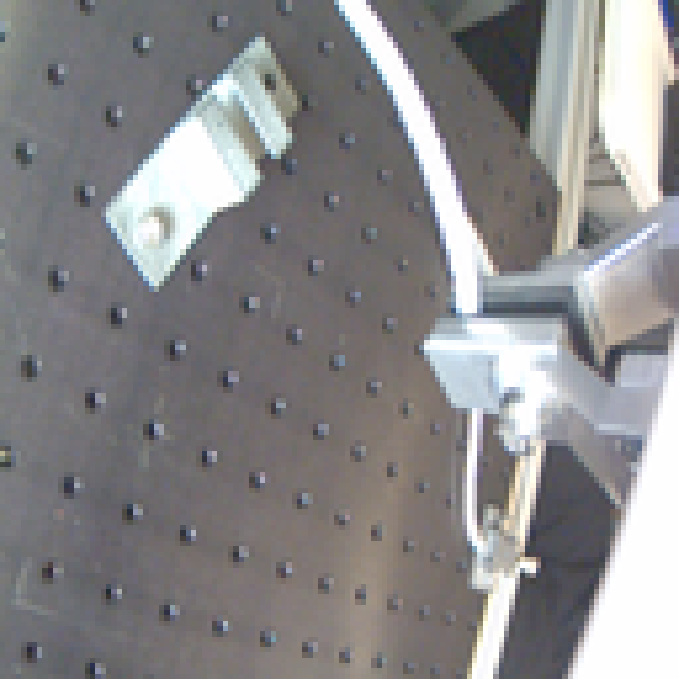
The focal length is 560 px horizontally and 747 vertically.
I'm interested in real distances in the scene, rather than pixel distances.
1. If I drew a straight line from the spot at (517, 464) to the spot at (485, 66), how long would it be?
Approx. 0.640 m
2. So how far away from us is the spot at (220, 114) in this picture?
Approx. 0.182 m
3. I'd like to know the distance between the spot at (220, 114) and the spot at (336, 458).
Approx. 0.127 m
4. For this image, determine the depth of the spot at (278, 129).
Approx. 0.196 m
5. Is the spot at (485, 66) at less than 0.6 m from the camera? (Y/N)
N
